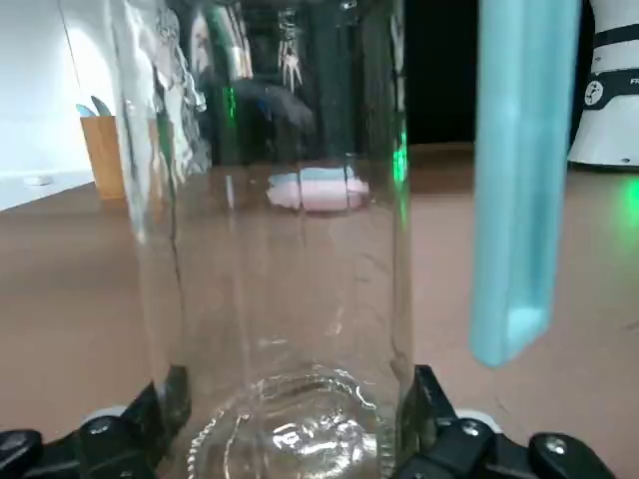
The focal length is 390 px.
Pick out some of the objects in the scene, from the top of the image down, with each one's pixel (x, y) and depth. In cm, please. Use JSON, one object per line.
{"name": "light blue plastic handle", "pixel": [526, 73], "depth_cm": 7.8}
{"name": "white robot base", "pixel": [607, 135], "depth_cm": 59.6}

